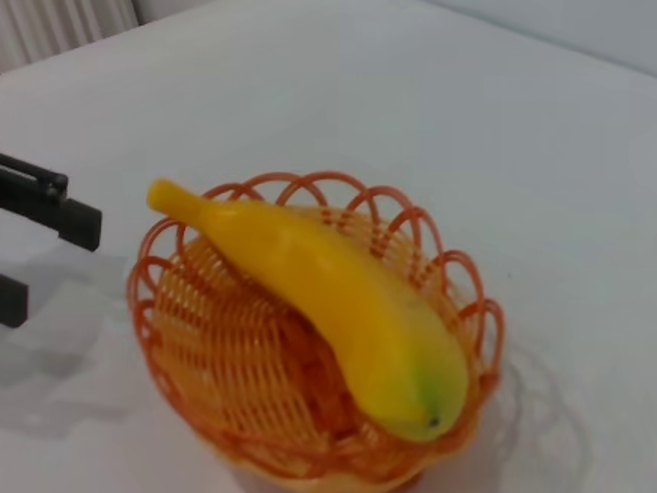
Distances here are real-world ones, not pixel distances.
* **spatial distance point 597,392 to point 484,190:** 15.0 centimetres.
* **depth of point 484,190:** 45.5 centimetres.
* **measured distance point 70,403 to point 571,80:** 34.2 centimetres.
* **point 597,392 z distance from camera:** 32.9 centimetres.
* **distance from point 654,362 to point 122,246:** 25.8 centimetres.
* **camera-to-point 70,403 distance:** 36.6 centimetres.
